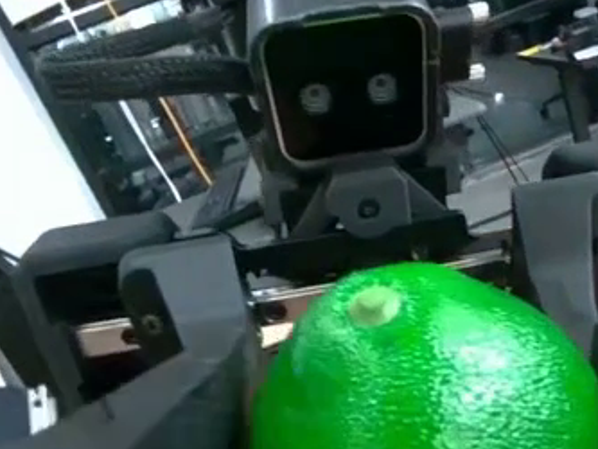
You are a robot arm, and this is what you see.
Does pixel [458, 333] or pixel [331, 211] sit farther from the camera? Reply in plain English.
Probably pixel [331, 211].
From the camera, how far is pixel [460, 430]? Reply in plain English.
Pixel [460, 430] sits about 7.7 cm away.
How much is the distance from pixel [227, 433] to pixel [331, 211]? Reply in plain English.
I'd say 7.2 cm.
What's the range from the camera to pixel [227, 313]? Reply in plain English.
Pixel [227, 313] sits about 14.0 cm away.
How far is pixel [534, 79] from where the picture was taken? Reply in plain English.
Roughly 331.5 cm.
